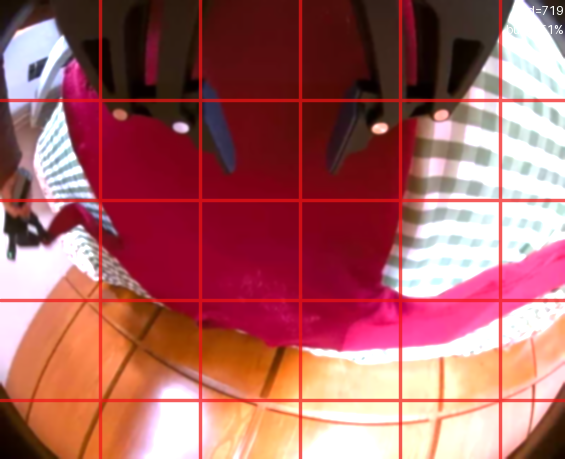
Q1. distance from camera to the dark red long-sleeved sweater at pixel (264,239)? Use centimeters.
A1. Estimated at 20.2 centimeters.

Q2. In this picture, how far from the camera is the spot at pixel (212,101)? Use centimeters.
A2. About 7.5 centimeters from the camera.

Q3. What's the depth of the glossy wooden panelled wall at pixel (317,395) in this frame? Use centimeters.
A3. Roughly 34.0 centimeters from the viewpoint.

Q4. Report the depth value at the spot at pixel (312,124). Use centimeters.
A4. 13.3 centimeters or so.

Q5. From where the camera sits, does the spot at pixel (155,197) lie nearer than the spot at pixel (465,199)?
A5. No

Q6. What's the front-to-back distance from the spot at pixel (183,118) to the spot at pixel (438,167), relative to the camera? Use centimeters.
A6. Just about 5.5 centimeters.

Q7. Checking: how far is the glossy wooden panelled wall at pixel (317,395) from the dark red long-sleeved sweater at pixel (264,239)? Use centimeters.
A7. The distance is about 38.0 centimeters.

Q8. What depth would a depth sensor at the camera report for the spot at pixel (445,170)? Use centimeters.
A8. Looks like 12.5 centimeters.

